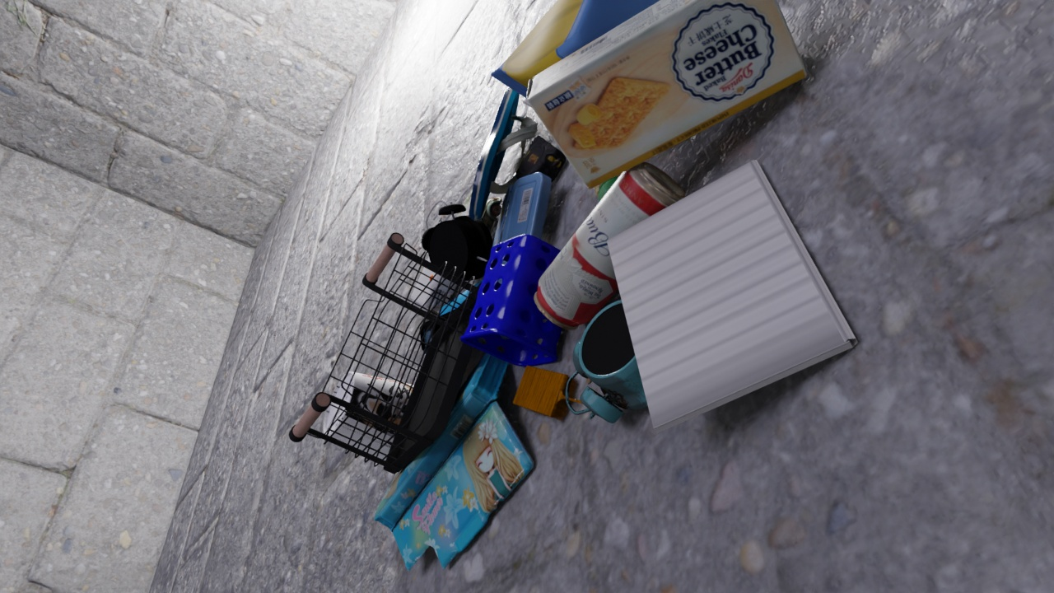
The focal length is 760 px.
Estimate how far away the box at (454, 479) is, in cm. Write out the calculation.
Endpoints: (505, 363), (386, 525)
Real size ≈ 22.2 cm
Size in pixels = √((505 - 386)² + (525 - 363)²) = 201 px
Distance from the camera = focal length × real size / size in pixels = 760 × 22.2 / 201 = 83.9 cm
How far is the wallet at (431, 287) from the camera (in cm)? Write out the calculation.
Endpoints: (409, 274), (443, 306)
Real size ≈ 7.0 cm
Size in pixels = √((443 - 409)² + (306 - 274)²) = 47 px
Distance from the camera = focal length × real size / size in pixels = 760 × 7.0 / 47 = 113.2 cm
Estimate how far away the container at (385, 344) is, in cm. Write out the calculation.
Endpoints: (397, 232), (295, 443)
Real size ≈ 26.9 cm
Size in pixels = √((397 - 295)² + (443 - 232)²) = 234 px
Distance from the camera = focal length × real size / size in pixels = 760 × 26.9 / 234 = 87.4 cm
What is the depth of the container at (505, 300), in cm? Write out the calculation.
Endpoints: (524, 234), (524, 367)
Real size ≈ 14.1 cm
Size in pixels = 367 - 234 = 133 px
Distance from the camera = focal length × real size / size in pixels = 760 × 14.1 / 133 = 80.6 cm
